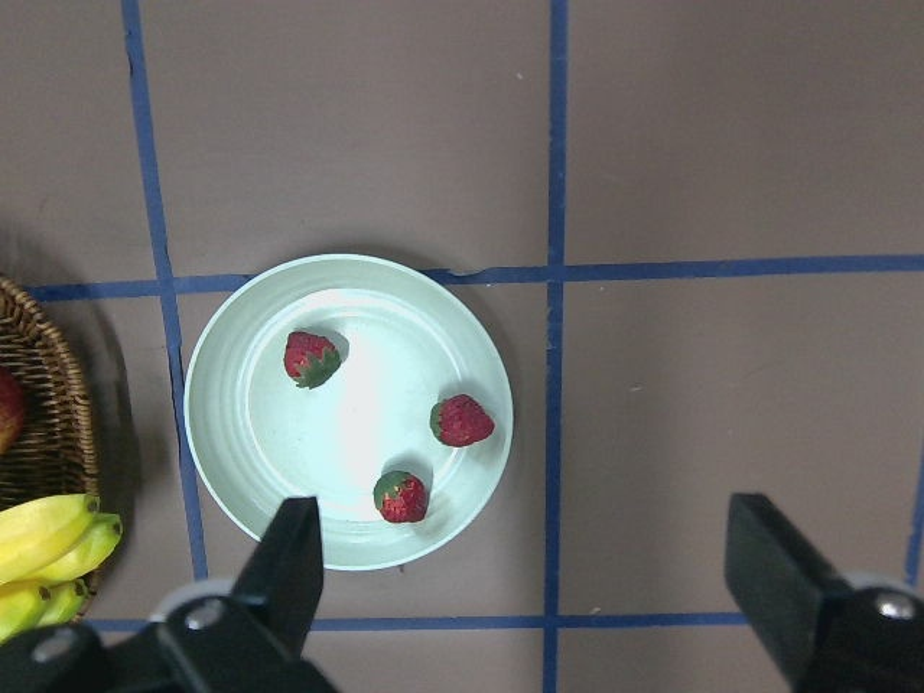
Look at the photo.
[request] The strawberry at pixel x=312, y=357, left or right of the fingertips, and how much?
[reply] Roughly 10.9 cm left for the strawberry at pixel x=312, y=357.
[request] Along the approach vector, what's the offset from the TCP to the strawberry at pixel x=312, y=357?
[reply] Around 22.8 cm forward.
